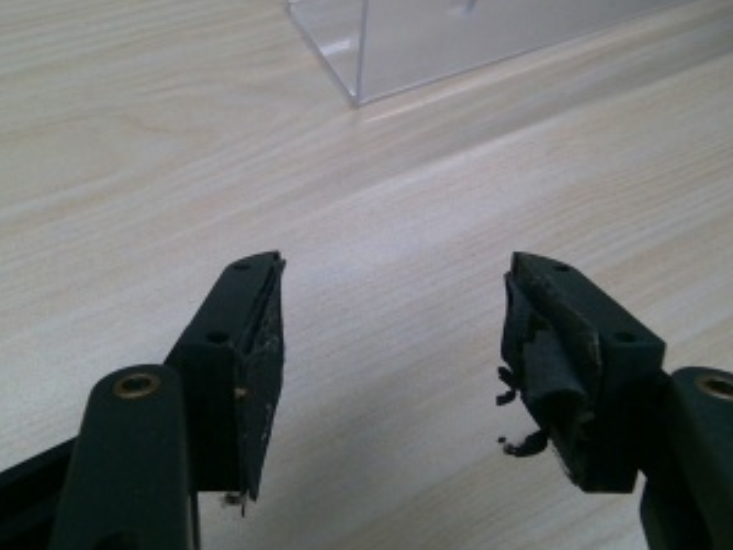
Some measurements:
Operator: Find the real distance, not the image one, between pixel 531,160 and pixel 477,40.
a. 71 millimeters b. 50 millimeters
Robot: b.
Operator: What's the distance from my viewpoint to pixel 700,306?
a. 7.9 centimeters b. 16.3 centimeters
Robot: b.
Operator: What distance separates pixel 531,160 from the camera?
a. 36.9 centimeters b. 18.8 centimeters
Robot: b.
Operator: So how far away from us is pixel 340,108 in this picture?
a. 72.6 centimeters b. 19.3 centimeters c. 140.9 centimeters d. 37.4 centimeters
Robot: b.
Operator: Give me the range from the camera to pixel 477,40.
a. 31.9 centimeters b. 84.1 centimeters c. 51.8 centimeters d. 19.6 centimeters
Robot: d.
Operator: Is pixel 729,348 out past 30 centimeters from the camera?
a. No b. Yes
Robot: a.
